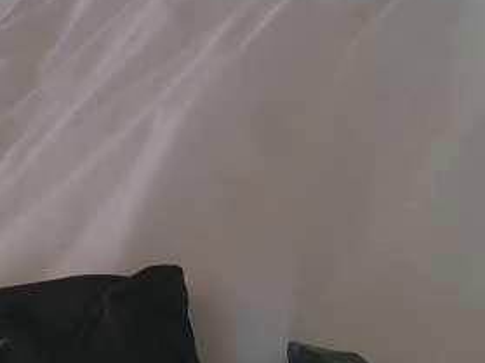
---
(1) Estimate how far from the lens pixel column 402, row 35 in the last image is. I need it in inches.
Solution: about 12.3in
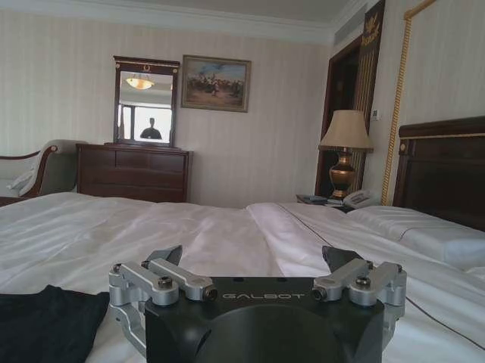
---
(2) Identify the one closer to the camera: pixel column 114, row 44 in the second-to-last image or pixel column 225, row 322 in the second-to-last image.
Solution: pixel column 225, row 322 in the second-to-last image
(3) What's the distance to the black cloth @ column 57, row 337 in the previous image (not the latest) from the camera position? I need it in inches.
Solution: about 9.2in
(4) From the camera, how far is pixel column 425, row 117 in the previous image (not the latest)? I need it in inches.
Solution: about 10.4in
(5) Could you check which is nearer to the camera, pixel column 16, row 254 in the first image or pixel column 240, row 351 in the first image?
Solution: pixel column 240, row 351 in the first image
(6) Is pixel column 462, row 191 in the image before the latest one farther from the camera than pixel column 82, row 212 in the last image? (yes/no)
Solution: no
